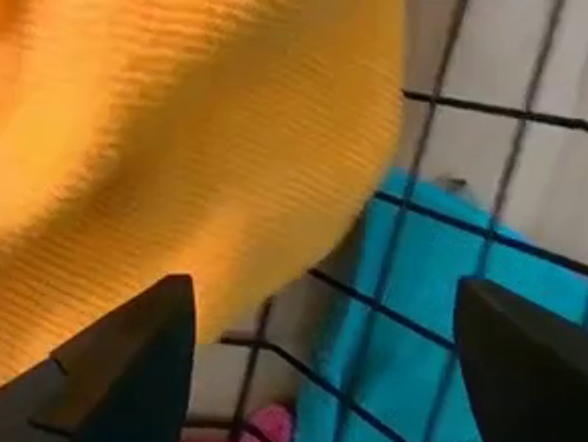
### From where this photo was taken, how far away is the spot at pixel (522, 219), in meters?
0.255 meters.

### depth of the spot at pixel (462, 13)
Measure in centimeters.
It's about 21.7 centimeters away.

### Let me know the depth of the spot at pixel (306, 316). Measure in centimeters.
22.4 centimeters, roughly.

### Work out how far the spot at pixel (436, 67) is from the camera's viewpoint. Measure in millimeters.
220 millimeters from the camera.

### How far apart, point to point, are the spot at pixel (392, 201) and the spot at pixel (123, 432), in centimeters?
That's roughly 16.3 centimeters.

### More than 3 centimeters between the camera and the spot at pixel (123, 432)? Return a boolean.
True

